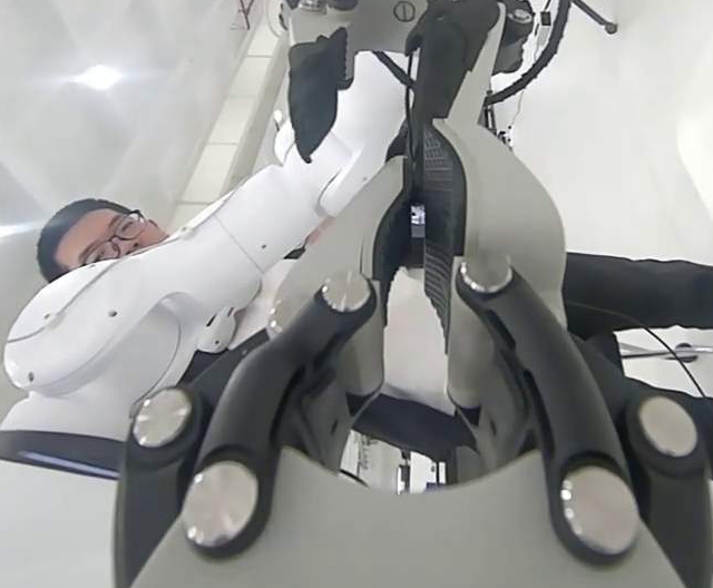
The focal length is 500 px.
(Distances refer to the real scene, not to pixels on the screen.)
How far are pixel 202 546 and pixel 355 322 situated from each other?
0.114 feet

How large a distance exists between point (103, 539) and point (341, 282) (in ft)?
1.151

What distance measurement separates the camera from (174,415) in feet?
0.269

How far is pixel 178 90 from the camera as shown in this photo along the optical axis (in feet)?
16.364

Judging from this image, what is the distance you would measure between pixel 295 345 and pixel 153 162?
5433mm

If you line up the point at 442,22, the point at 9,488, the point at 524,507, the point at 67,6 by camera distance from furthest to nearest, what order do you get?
the point at 67,6 → the point at 9,488 → the point at 442,22 → the point at 524,507

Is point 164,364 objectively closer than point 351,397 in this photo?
No

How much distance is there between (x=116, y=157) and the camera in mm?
4668

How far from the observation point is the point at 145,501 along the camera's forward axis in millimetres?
75

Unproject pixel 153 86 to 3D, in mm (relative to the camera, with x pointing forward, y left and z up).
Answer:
(4773, 2008, 2071)

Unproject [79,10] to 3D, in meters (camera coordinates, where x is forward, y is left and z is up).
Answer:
(3.999, 2.358, 2.410)

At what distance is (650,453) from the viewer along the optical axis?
0.069 meters

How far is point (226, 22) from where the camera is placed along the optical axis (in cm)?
531.3

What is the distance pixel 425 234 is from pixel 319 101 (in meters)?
0.056

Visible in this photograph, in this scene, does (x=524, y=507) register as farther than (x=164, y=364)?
No

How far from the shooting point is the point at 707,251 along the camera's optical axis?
56.53 inches

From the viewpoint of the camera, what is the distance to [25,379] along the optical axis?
460 mm

